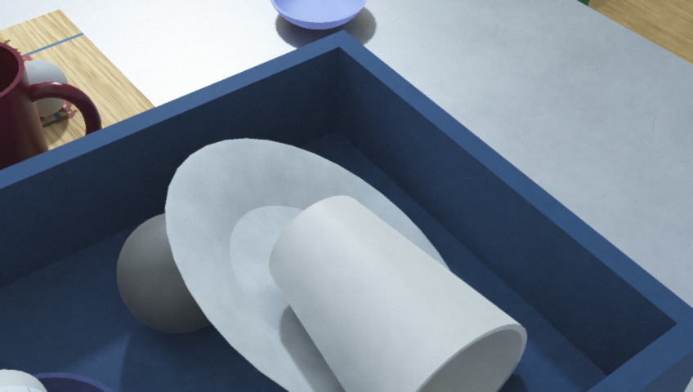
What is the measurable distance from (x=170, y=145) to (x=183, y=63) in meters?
0.164

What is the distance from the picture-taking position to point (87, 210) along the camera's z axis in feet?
1.715

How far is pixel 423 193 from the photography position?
564mm

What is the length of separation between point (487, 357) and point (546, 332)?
10.0 centimetres

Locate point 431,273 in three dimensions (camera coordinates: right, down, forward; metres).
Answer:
(0.037, 0.034, 0.388)

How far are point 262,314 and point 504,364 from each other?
0.119m

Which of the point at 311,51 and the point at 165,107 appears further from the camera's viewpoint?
the point at 311,51

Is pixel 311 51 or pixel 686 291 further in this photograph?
pixel 311 51

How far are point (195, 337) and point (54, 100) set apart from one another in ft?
0.716

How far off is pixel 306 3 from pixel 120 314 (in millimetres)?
336

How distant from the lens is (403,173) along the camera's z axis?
57.5 centimetres

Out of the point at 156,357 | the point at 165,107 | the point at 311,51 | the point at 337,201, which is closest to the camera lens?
the point at 337,201

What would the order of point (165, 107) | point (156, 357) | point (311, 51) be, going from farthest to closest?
1. point (311, 51)
2. point (165, 107)
3. point (156, 357)

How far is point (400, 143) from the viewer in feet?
1.842

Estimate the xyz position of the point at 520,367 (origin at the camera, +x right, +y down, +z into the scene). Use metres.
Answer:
(0.097, 0.095, 0.489)

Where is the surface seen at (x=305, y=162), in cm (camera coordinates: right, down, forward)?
(-2.5, -2.0, 53.2)

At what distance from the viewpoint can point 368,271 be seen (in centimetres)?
38.9

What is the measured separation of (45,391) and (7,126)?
169 mm

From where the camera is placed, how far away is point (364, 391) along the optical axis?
374 mm

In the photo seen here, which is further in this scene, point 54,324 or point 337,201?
point 54,324

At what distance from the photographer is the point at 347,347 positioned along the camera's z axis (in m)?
0.381

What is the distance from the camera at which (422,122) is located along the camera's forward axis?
0.531 m

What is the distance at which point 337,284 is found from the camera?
39.1 centimetres
